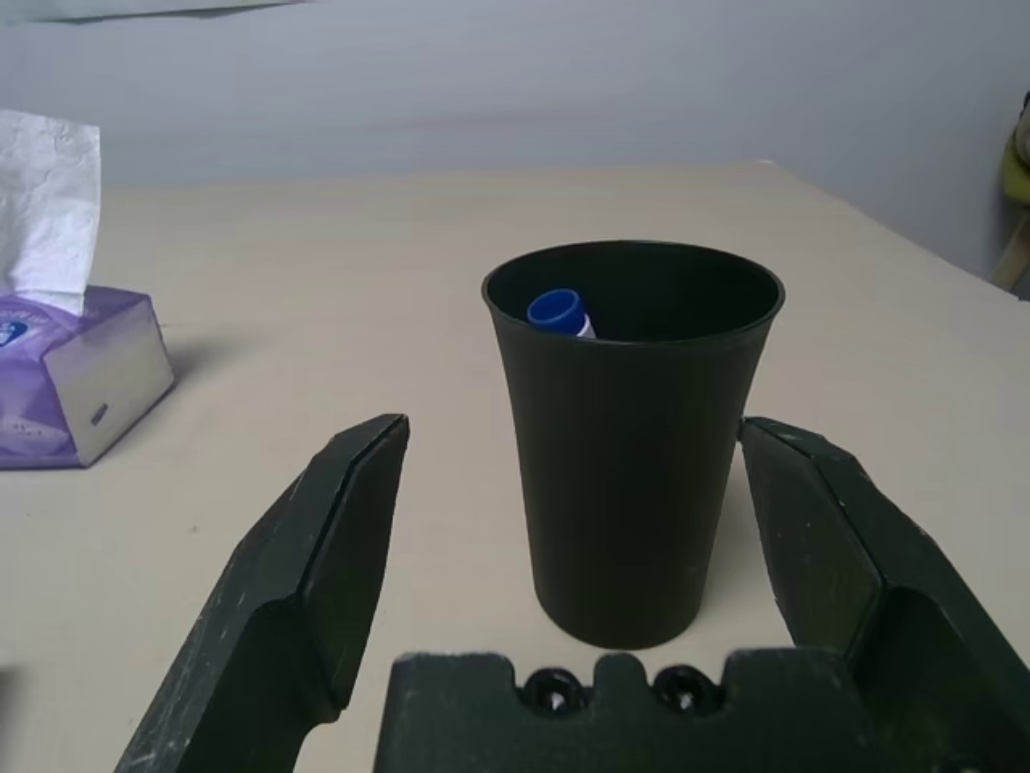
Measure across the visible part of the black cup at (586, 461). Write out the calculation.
Actual size ≈ 13.2 cm
Edges: (546, 610), (647, 242)
Size in pixels = √((647 - 546)² + (610 - 242)²) = 382 px
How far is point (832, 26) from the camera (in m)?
1.223
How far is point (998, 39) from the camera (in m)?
1.242
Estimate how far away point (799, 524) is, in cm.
10.1
